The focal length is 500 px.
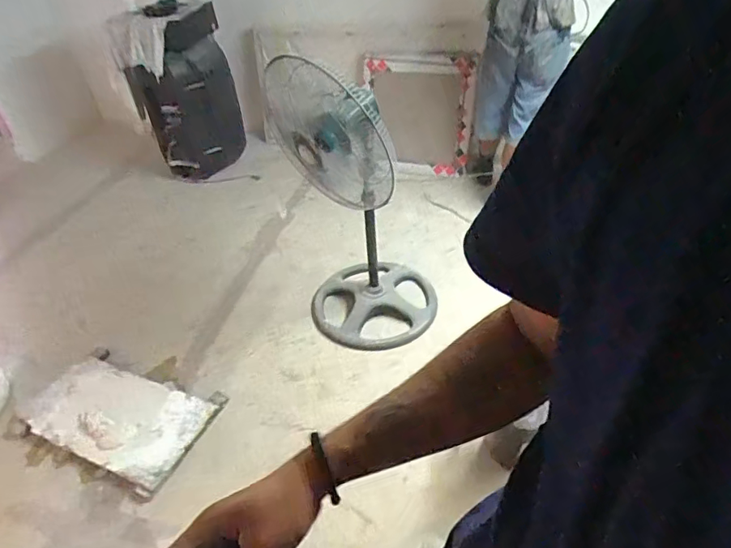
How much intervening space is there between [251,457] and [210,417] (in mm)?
188

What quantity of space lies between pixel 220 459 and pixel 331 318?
0.630 metres

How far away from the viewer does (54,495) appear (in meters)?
1.420

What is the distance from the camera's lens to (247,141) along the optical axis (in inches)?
110.32

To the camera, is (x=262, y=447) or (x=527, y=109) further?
(x=527, y=109)

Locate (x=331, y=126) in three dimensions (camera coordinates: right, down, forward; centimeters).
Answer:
(-9.1, -40.0, 136.6)

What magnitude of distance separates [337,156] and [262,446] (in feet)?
2.920

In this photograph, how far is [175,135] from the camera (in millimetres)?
2434

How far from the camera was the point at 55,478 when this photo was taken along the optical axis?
1.453 m

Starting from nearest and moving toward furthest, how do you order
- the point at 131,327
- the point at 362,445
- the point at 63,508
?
1. the point at 362,445
2. the point at 63,508
3. the point at 131,327

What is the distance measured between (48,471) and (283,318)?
927 millimetres

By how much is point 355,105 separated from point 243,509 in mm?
1163

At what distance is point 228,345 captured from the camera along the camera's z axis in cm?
185.7

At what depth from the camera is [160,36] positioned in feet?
6.684

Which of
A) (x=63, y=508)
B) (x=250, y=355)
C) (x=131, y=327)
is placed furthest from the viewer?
(x=131, y=327)

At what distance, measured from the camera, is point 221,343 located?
1862 millimetres

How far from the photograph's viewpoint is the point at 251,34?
2592mm

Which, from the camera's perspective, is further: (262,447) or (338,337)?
(338,337)

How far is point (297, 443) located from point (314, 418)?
0.107 meters

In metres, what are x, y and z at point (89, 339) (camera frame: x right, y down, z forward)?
(-1.064, 0.252, 1.939)

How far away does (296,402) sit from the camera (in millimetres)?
1610

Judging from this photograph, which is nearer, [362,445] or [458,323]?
[362,445]

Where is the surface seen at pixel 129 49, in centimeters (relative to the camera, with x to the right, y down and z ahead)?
(-95.8, -90.9, 203.9)
